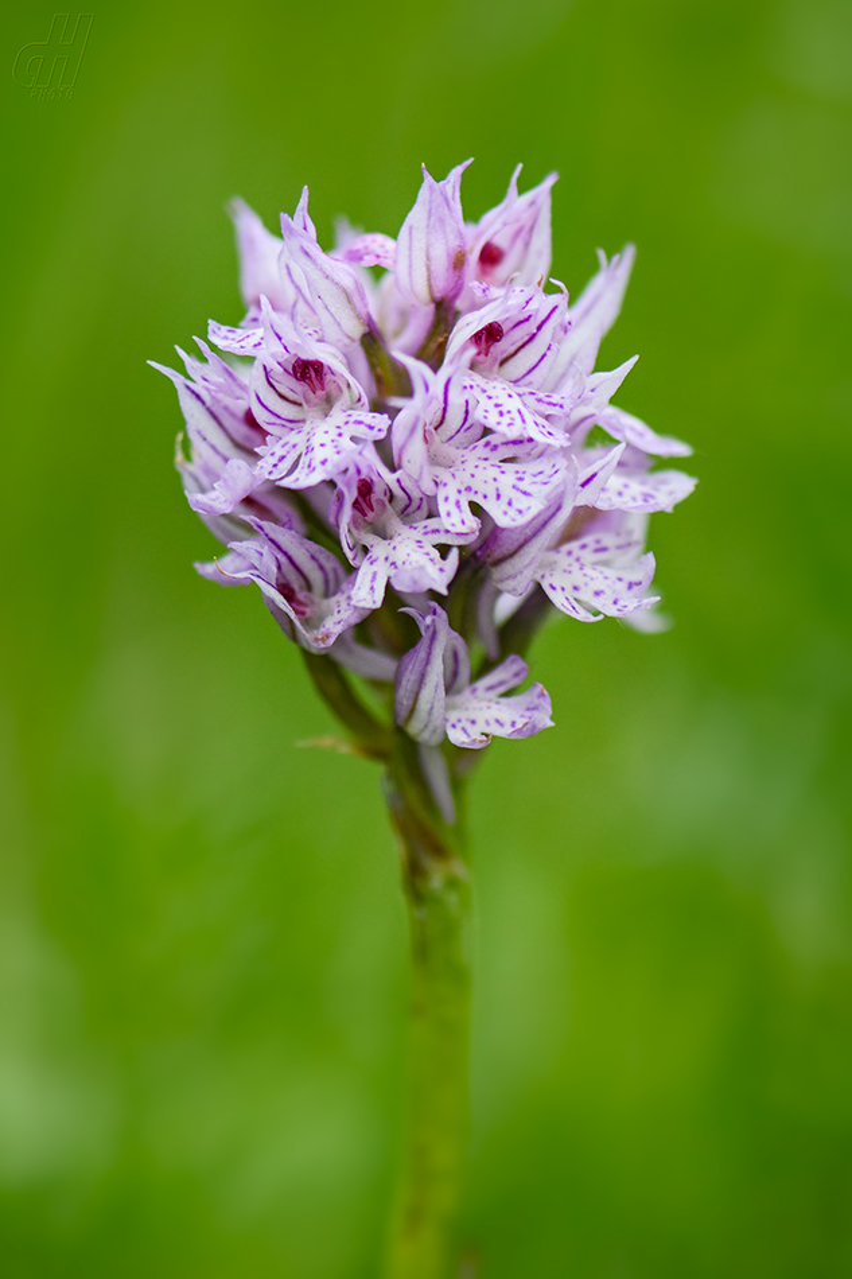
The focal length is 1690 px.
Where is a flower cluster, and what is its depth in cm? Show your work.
Location: (424, 451)
Endpoints: (303, 197), (529, 734)
Apparent size = sqrt((529 - 303)^2 + (734 - 197)^2) = 583 px
Actual size ≈ 4.1 cm
Depth = focal length * actual size / apparent size = 1690 * 4.1 / 583 = 11.9 cm
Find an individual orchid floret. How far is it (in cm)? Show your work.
Location: (302, 403)
Endpoints: (261, 299), (335, 473)
Apparent size = sqrt((335 - 261)^2 + (473 - 299)^2) = 189 px
Actual size ≈ 1.3 cm
Depth = focal length * actual size / apparent size = 1690 * 1.3 / 189 = 11.6 cm
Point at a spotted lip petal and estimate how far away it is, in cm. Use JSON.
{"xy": [497, 708], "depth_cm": 12.0}
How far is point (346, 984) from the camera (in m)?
0.18
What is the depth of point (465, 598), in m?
0.12
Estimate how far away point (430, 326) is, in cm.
12.2
